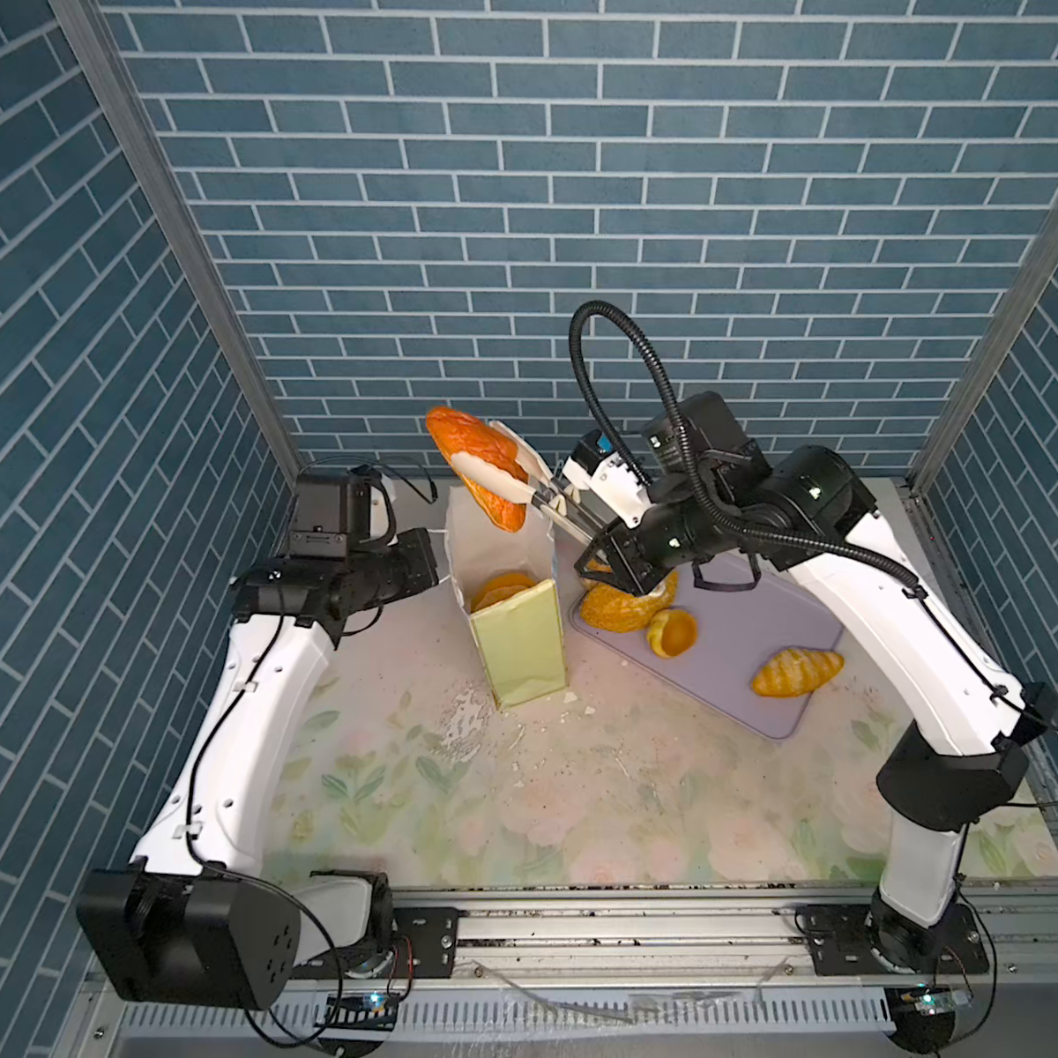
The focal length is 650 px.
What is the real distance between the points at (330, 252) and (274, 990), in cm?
89.8
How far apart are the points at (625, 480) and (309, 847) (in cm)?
63.8
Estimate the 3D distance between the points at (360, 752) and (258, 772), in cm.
50.0
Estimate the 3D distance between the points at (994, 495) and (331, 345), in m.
1.113
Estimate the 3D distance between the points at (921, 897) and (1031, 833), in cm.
34.4
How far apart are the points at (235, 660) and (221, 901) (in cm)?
16.2
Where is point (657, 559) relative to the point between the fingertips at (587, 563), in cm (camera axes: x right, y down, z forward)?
6.2, -0.7, -9.5
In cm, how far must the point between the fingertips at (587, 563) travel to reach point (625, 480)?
12.4
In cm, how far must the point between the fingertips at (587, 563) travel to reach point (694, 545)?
15.7
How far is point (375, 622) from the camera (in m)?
0.658
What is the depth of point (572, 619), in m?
1.035
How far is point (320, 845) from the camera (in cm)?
83.1
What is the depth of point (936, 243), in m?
0.938
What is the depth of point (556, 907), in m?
0.788
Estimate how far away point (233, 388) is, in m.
1.074
